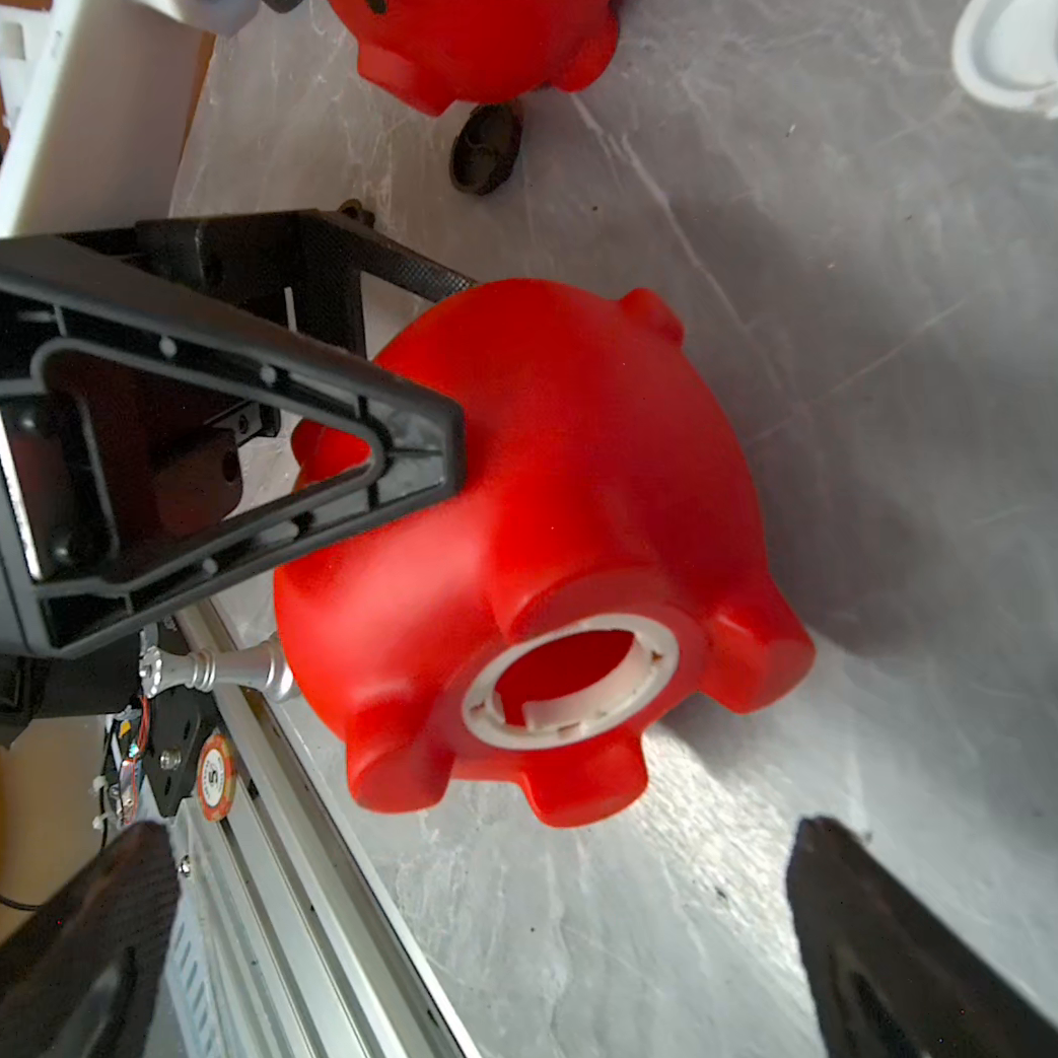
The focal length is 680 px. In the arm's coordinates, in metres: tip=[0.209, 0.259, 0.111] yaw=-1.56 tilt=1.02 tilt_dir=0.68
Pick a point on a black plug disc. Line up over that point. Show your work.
Black plug disc: at (484, 146)
Where the gripper would land: (784, 784)
Gap right in the picture: about -0.089 m
Gap up in the picture: about 0.212 m
Picture right, in the arm's axes = (cos(yaw), sin(yaw)) = (cos(-1.56), sin(-1.56)) = (0.011, -1.000)
Picture up, in the arm's axes = (-sin(yaw), cos(yaw)) = (1.000, 0.011)
Move = gap right * picture right + gap up * picture up = -0.089 * (0.011, -1.000) + 0.212 * (1.000, 0.011) = (0.211, 0.091) m
Goal = tip + move = (0.209, 0.259) + (0.211, 0.091) = (0.420, 0.350) m
Length of the move = sqrt(0.211^2 + 0.091^2) = 0.230 m
Lined up before moving (within 0.02 m)? 0.230 >= 0.02, so no
